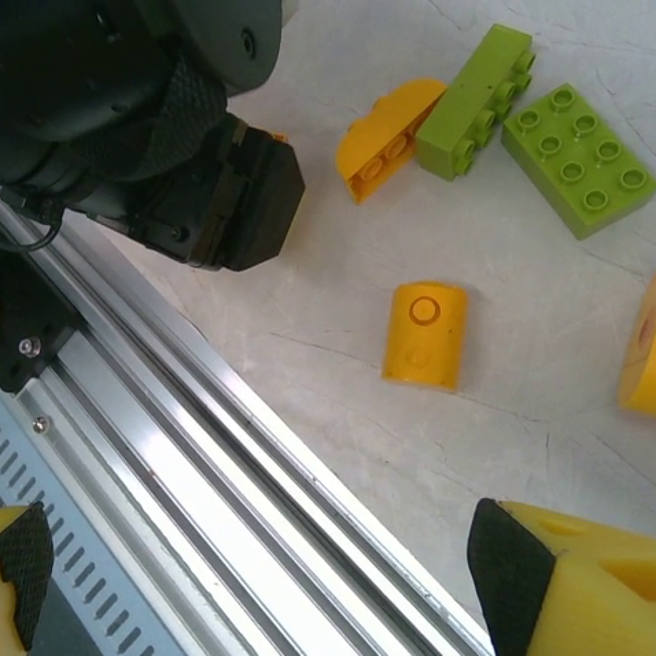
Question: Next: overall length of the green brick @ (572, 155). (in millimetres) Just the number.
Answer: 64

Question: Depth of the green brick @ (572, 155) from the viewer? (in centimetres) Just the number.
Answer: 23.6

